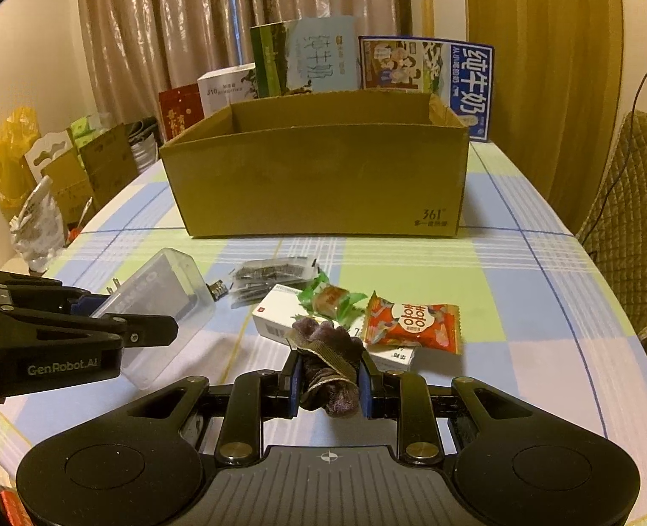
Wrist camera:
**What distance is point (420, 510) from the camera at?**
3.9 cm

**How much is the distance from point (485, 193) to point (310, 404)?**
42.9 cm

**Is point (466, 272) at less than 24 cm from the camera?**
no

